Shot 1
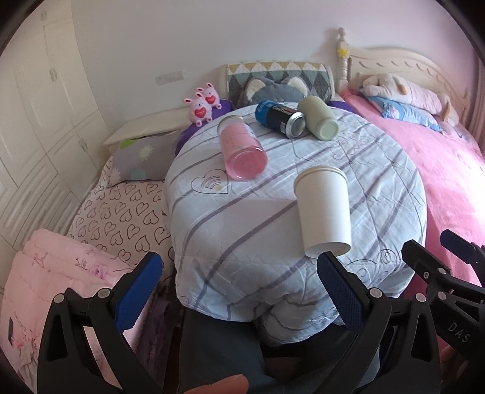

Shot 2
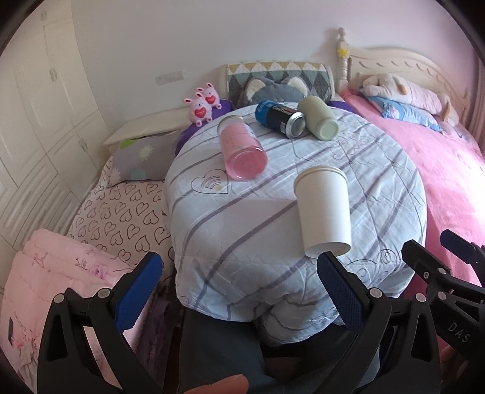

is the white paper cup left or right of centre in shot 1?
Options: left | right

right

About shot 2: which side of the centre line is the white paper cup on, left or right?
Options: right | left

right

